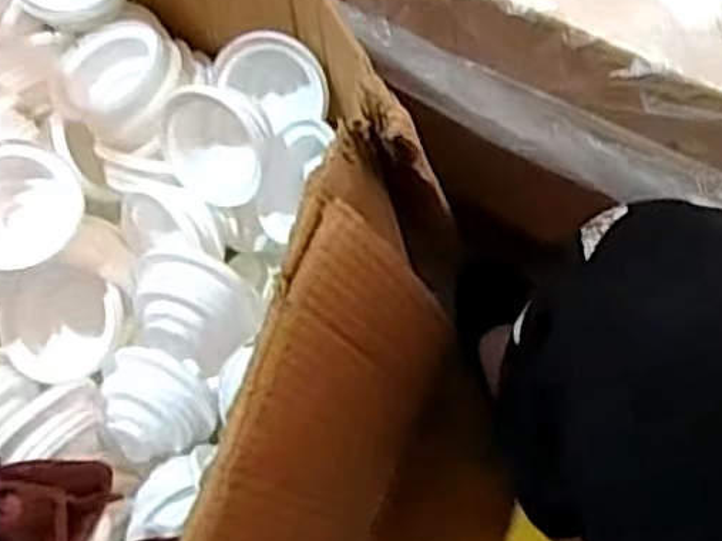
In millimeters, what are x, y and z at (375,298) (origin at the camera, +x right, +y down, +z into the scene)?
(8, 14, 503)

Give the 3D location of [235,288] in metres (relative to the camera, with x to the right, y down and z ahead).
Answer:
(-0.071, 0.009, 0.539)

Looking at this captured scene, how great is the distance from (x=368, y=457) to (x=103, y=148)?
250 millimetres

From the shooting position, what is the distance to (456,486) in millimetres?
811

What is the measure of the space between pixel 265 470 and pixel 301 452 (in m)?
0.03

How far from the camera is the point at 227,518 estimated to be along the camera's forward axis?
1.422ft

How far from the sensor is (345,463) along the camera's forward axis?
52.9cm

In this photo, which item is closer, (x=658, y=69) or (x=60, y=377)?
(x=658, y=69)

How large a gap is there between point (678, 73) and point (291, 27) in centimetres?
23.3

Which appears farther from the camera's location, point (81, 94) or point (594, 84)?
point (81, 94)

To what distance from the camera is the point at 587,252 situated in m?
0.38

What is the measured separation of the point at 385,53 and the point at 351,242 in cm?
13.8

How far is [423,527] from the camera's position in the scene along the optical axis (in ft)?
2.58

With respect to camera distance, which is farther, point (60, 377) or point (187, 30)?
point (187, 30)

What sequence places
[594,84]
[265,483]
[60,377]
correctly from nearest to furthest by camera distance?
[265,483] < [594,84] < [60,377]

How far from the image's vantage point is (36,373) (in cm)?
57.1

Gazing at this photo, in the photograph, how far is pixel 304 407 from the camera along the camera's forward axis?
18.51 inches

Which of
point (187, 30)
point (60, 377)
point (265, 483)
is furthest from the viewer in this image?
point (187, 30)

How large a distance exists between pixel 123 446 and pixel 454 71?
291 millimetres

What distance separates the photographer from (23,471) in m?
0.50

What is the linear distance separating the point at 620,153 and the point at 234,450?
280mm

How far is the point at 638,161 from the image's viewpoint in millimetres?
536

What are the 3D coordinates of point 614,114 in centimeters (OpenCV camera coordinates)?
(15.0, -9.2, 53.0)
